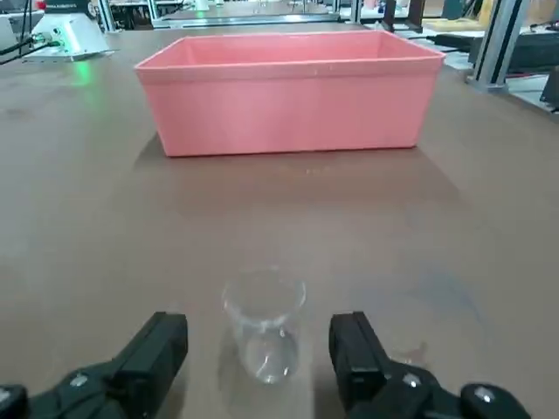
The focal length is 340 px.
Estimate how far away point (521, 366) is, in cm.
17.4
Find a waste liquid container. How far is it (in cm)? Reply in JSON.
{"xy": [288, 105], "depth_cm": 36.0}
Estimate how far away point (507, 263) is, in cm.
23.7
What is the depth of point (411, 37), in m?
1.114
